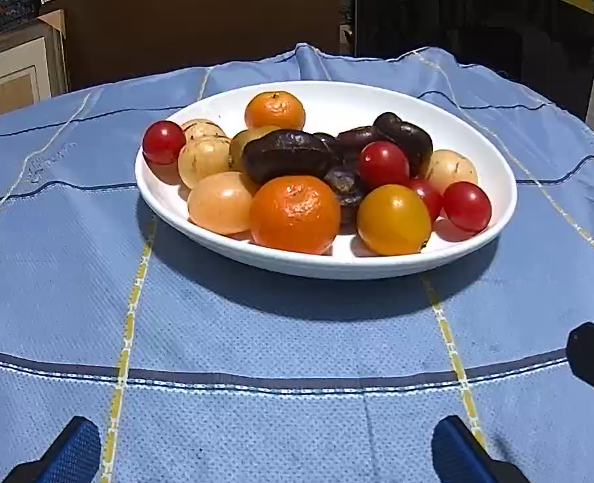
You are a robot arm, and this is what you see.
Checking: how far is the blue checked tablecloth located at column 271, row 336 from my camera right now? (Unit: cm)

The depth is 19 cm.

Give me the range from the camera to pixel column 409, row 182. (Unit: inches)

The camera is 9 in from pixel column 409, row 182.

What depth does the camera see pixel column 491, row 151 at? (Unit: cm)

About 28 cm.

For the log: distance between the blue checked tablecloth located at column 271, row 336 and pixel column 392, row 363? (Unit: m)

~0.06 m

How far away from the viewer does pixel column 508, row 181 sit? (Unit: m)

Roughly 0.25 m.

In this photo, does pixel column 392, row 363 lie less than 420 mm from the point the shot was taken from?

yes

